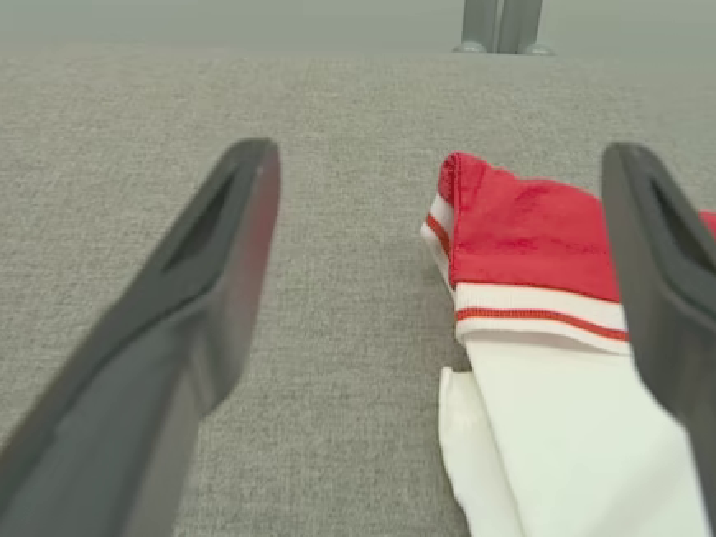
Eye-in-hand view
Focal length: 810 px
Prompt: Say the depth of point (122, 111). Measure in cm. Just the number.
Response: 40

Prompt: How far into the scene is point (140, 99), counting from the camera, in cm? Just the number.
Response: 40

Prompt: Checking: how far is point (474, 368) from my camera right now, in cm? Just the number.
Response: 25

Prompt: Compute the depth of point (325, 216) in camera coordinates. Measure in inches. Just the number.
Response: 13

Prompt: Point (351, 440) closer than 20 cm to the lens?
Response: nope

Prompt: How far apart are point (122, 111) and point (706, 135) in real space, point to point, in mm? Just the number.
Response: 291

